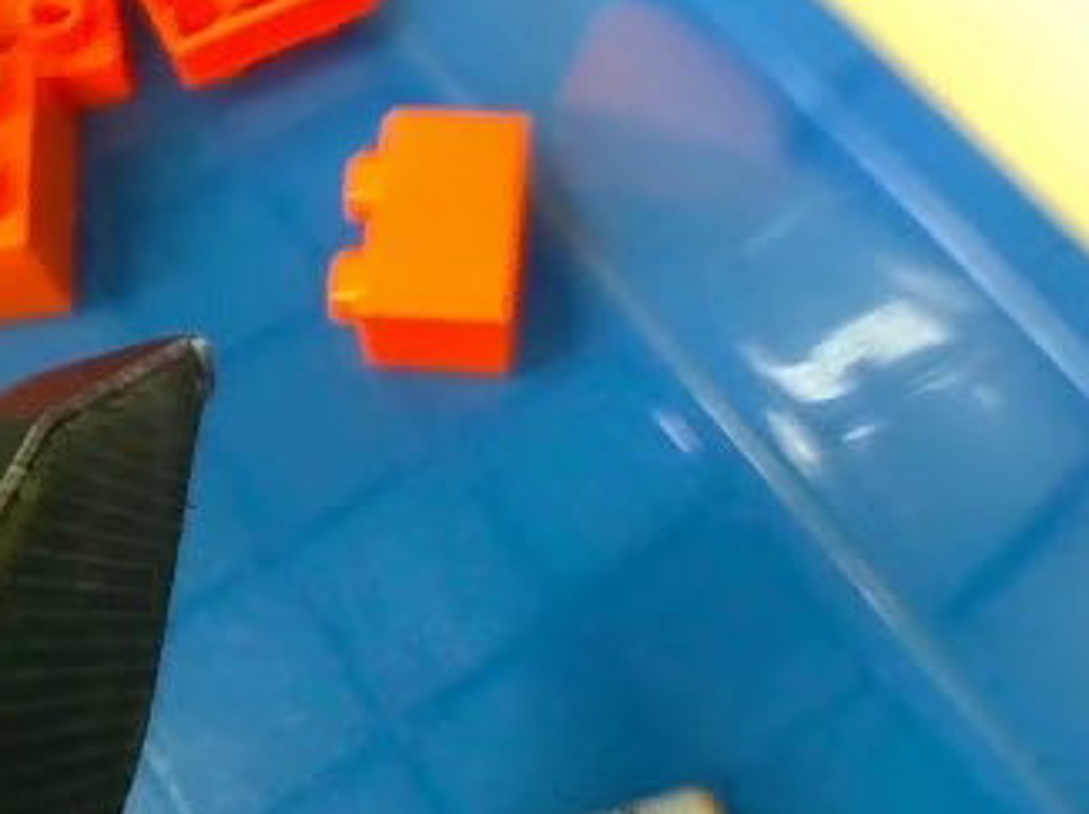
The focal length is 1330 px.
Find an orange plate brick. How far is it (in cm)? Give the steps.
Position in the image: (427, 293)
Edge pixels: (420, 366), (437, 112)
Size in pixels = sqrt((437 - 420)^2 + (366 - 112)^2) = 255 px
Physical size ≈ 3.4 cm
Depth = focal length * physical size / size in pixels = 1330 * 3.4 / 255 = 17.7 cm
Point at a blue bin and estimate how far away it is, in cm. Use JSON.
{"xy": [829, 527], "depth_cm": 15.7}
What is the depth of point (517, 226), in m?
0.170
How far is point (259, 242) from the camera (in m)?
0.180
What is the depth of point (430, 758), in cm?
14.6
